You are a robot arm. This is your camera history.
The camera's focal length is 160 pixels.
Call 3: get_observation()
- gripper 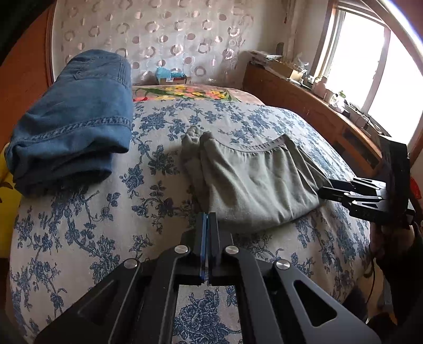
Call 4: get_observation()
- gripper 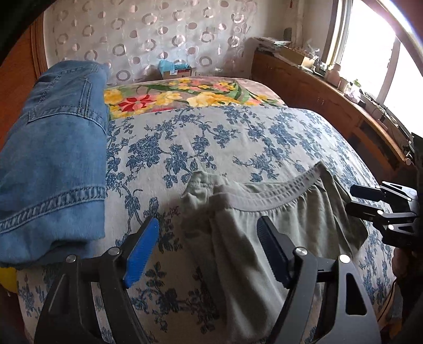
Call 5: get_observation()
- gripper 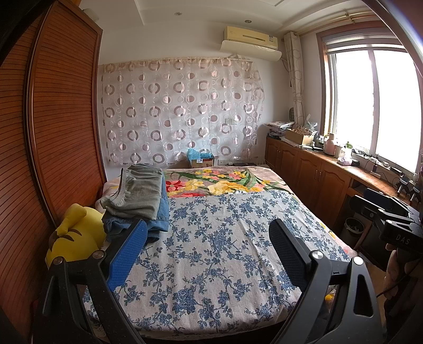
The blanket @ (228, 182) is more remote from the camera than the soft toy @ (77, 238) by 2.9 feet.
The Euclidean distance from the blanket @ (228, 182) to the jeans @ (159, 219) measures 3.2 feet.
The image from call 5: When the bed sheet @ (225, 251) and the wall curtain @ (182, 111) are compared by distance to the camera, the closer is the bed sheet.
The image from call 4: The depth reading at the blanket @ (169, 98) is 2.6 feet.
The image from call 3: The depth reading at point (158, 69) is 4.8 feet.
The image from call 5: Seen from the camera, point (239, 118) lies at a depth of 6.8 feet.
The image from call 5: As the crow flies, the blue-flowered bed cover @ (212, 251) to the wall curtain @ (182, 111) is 6.3 feet.
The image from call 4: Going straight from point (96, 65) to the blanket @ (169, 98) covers 2.3 feet.
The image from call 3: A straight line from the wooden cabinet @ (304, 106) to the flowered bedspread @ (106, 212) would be 5.4 feet long.
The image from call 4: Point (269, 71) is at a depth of 4.8 feet.
